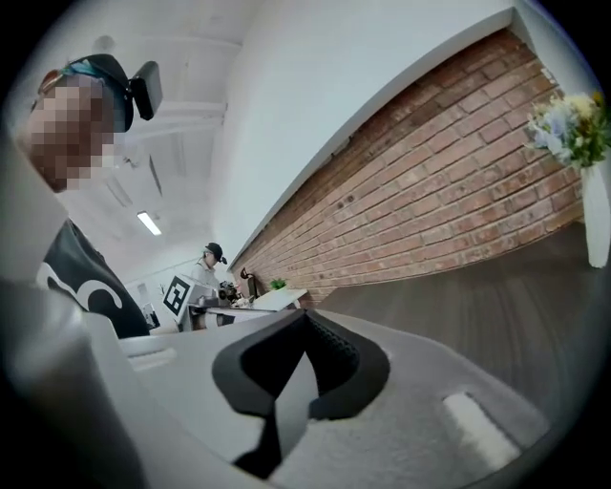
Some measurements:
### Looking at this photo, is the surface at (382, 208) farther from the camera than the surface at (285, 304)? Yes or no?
no

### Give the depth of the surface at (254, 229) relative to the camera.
1307 millimetres, roughly.

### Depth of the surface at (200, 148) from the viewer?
Maybe 1665 millimetres.

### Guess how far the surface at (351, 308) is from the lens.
569 millimetres.

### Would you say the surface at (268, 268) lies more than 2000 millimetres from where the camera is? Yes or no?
no

